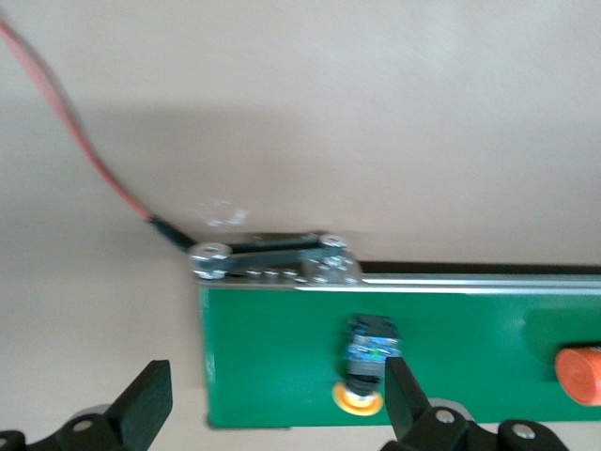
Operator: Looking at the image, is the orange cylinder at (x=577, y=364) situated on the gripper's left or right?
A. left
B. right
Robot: B
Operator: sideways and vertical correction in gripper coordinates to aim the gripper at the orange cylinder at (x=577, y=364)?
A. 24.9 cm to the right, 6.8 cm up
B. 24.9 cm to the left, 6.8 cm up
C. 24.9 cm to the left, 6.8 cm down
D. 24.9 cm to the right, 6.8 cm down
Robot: D
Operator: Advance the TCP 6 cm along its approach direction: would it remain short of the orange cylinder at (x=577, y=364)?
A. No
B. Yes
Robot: B
